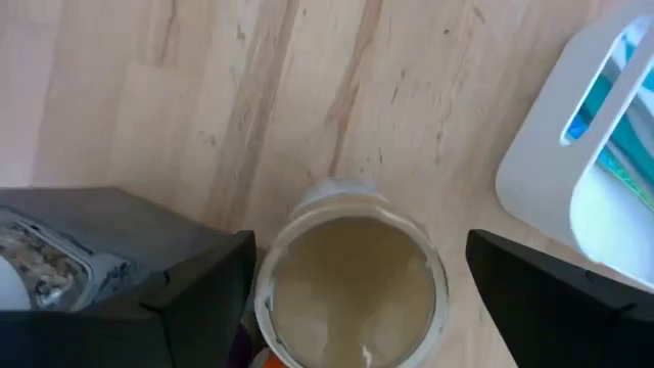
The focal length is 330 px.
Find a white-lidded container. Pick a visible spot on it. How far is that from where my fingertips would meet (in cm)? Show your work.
Where the fingertips would meet: at (360, 242), depth ≈ 10.9 cm
White-lidded container: at (341, 203), depth ≈ 9.5 cm
Ahead = object depth - fingertip depth = 9.5 - 10.9 = -1.4 cm
Right of the fingertips ≈ -0.7 cm
Down from the fingertips ≈ -1.3 cm
Total distance = √(ahead² + right² + down²) = √((-1.4)² + (-0.7)² + (-1.3)²) = 2.0 cm
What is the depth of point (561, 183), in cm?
13.1
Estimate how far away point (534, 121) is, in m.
0.18
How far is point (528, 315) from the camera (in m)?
0.08
